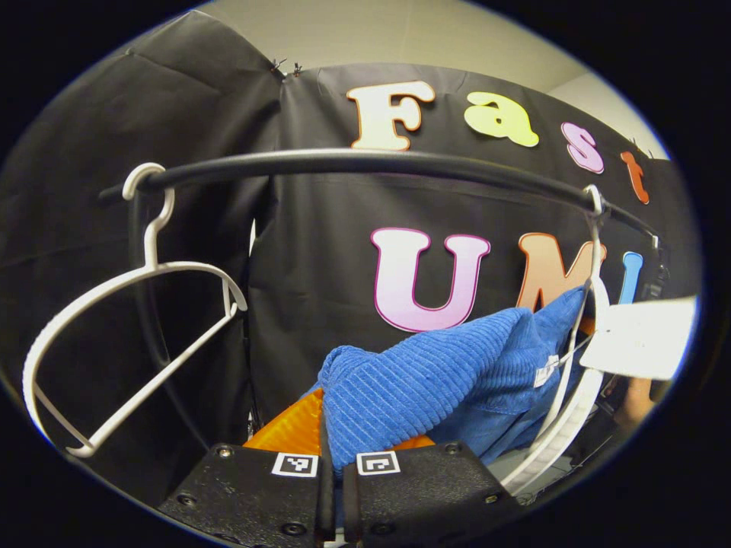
camera range to point (444, 160) (m): 0.12
camera-to-point (480, 278) distance (m): 0.60
point (480, 278) to point (451, 121) straight line (m): 0.51
measured depth of point (349, 110) (m): 0.60
point (341, 211) depth (m): 0.65
depth at point (451, 121) (m): 0.54
point (208, 119) observed depth (m): 0.33
